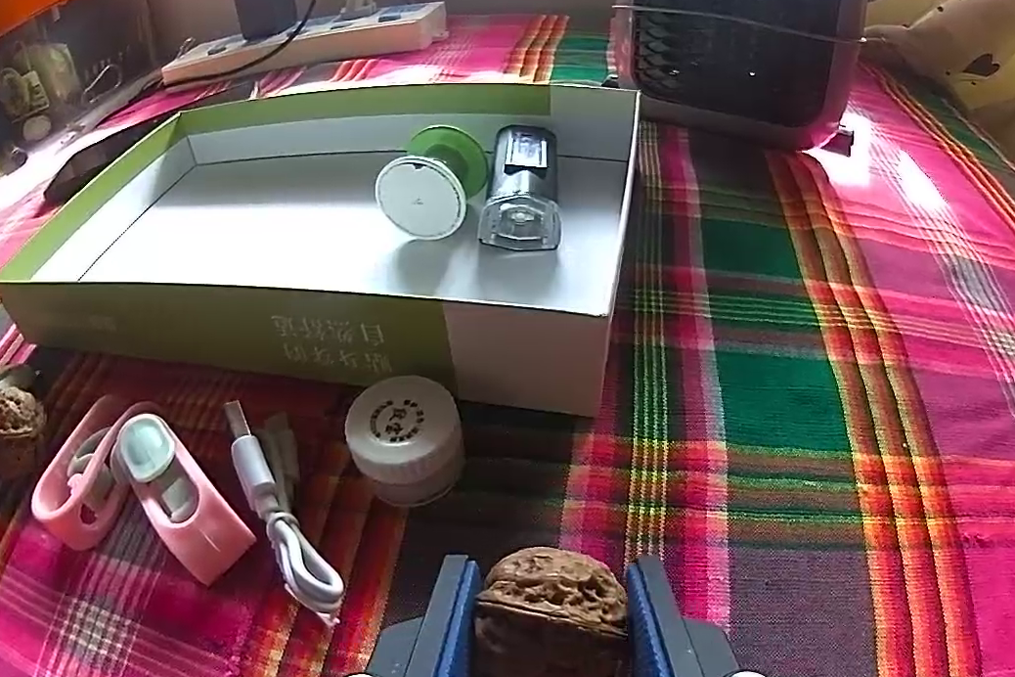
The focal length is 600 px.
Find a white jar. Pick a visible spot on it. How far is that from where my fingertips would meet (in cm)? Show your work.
Where the fingertips would meet: pixel (550, 587), depth ≈ 12.9 cm
White jar: pixel (404, 437), depth ≈ 13.2 cm
Ahead = object depth − fingertip depth = 13.2 − 12.9 = 0.3 cm
Right of the fingertips ≈ -3.3 cm
Down from the fingertips ≈ -3.3 cm
Total distance = √(ahead² + right² + down²) = √(0.3² + (-3.3)² + (-3.3)²) = 4.7 cm
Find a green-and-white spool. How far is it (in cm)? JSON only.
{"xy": [425, 193], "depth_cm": 19.3}
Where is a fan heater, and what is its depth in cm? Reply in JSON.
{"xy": [741, 22], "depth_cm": 21.3}
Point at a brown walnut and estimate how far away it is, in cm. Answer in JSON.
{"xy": [551, 633], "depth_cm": 10.6}
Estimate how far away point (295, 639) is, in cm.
12.1
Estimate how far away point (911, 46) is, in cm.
36.4
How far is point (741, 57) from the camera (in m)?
0.225
